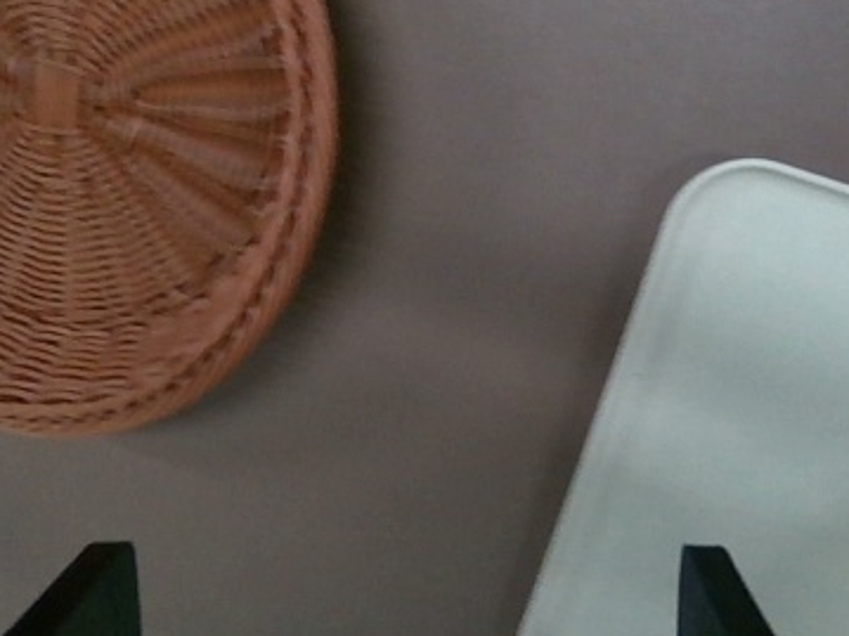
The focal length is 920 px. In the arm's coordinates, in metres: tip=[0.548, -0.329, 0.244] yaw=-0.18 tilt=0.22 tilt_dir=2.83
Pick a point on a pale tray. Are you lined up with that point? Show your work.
Pale tray: at (786, 370)
Going straight down, the gripper lands at: (575, 309)
Offset right in the picture: about 0.088 m
Offset up in the picture: about -0.023 m
Picture right, in the arm's axes = (cos(yaw), sin(yaw)) = (cos(-0.18), sin(-0.18)) = (0.984, -0.179)
Picture up, in the arm's axes = (-sin(yaw), cos(yaw)) = (0.179, 0.984)
Move = offset right * picture right + offset up * picture up = 0.088 * (0.984, -0.179) + (-0.023) * (0.179, 0.984) = (0.082, -0.038) m
Goal = tip + move = (0.548, -0.329) + (0.082, -0.038) = (0.630, -0.367) m
Distance to move = sqrt(0.082^2 + (-0.038)^2) = 0.090 m
Lined up (within 0.02 m)? 0.090 >= 0.02, so no
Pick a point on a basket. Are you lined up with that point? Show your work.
Basket: at (31, 65)
Going straight down, the gripper lands at: (575, 309)
Offset right in the picture: about -0.249 m
Offset up in the picture: about 0.108 m
Picture right, in the arm's axes = (cos(yaw), sin(yaw)) = (cos(-0.18), sin(-0.18)) = (0.984, -0.179)
Picture up, in the arm's axes = (-sin(yaw), cos(yaw)) = (0.179, 0.984)
Move = offset right * picture right + offset up * picture up = -0.249 * (0.984, -0.179) + 0.108 * (0.179, 0.984) = (-0.226, 0.151) m
Goal = tip + move = (0.548, -0.329) + (-0.226, 0.151) = (0.322, -0.178) m
Distance to move = sqrt((-0.226)^2 + 0.151^2) = 0.272 m
Lined up (within 0.02 m)? 0.272 >= 0.02, so no
